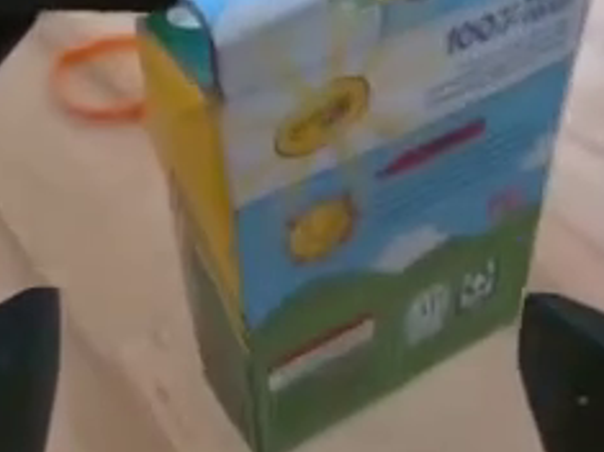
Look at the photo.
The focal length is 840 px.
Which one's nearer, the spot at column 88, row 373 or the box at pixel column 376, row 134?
The box at pixel column 376, row 134.
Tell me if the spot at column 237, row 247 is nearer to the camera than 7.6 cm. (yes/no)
No
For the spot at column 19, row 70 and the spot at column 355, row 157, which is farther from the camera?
Looks like the spot at column 19, row 70.
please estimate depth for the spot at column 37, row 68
About 40.8 cm from the camera.
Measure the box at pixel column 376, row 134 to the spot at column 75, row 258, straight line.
It's about 21.1 cm.
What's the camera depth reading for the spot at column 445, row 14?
The depth is 12.9 cm.
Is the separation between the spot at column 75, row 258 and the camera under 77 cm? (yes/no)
Yes
